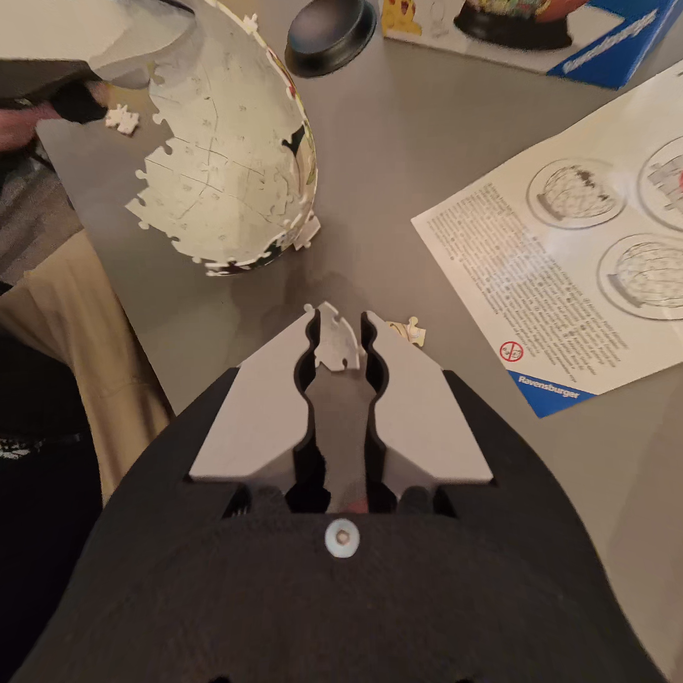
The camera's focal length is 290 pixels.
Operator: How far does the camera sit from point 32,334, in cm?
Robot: I'd say 30.5 cm.
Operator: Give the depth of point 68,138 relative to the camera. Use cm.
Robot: Maybe 38.0 cm.
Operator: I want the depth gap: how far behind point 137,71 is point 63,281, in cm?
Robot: Point 63,281 sits 15.1 cm further back.
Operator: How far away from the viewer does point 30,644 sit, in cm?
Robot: Approximately 18.6 cm.
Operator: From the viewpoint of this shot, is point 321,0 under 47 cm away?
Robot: yep
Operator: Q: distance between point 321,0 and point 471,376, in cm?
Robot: The distance is about 36.5 cm.
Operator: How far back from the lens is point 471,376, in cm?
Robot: Roughly 16.9 cm.
